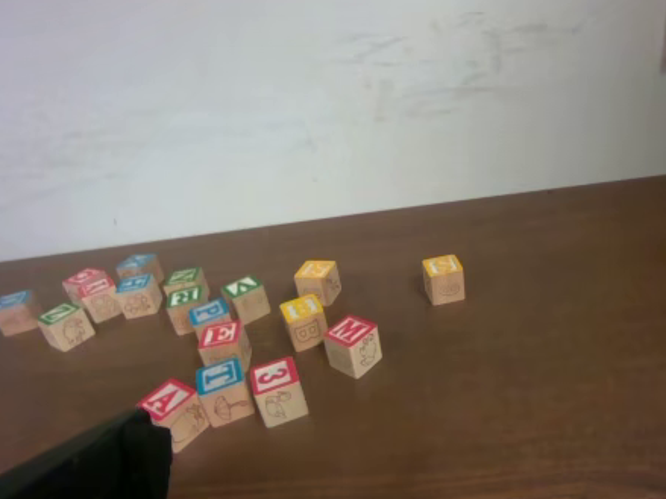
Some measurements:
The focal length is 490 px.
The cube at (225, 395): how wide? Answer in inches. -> Approx. 1.2 in.
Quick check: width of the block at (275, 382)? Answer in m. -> Approx. 0.030 m.
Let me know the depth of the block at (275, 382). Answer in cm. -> Approx. 32.8 cm.
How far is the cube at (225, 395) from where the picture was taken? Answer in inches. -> Approx. 12.9 in.
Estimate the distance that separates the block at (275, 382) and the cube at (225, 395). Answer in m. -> Approx. 0.035 m.
